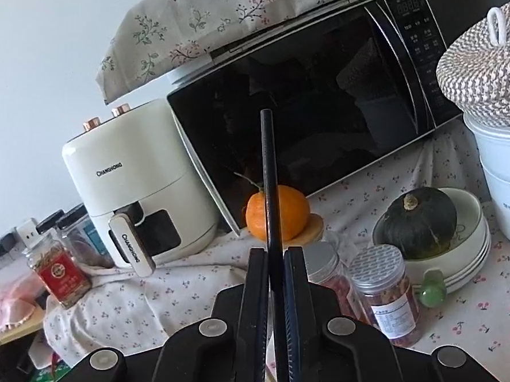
**Is the 60 cm finger gap wide enough to fit the microwave at [344, 76]?**
yes

**Does the green squash at [417, 224] need to move down or up in the image so that it reaches the microwave at [344, 76]?**
up

